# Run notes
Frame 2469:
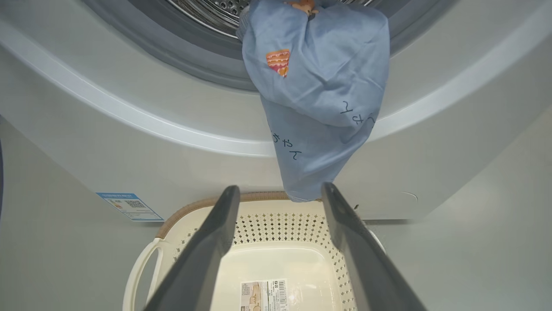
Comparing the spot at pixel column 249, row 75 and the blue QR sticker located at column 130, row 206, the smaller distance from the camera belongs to the spot at pixel column 249, row 75.
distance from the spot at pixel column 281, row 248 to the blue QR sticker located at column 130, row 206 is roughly 11.3 inches
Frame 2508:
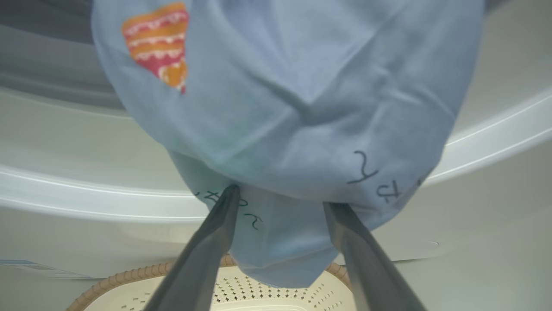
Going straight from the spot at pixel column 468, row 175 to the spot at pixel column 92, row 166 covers 8.9 inches.
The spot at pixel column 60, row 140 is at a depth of 4.1 inches.
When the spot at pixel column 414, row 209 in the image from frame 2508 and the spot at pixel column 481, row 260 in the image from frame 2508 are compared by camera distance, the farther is the spot at pixel column 481, row 260 in the image from frame 2508.
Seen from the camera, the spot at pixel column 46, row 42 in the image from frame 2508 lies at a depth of 2.9 inches.
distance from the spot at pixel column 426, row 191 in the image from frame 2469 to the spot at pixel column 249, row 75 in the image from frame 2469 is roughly 12.5 inches
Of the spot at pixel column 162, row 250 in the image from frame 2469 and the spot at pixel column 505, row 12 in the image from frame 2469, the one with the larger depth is the spot at pixel column 162, row 250 in the image from frame 2469.
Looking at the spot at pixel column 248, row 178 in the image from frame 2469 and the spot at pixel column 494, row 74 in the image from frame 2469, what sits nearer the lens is the spot at pixel column 494, row 74 in the image from frame 2469.
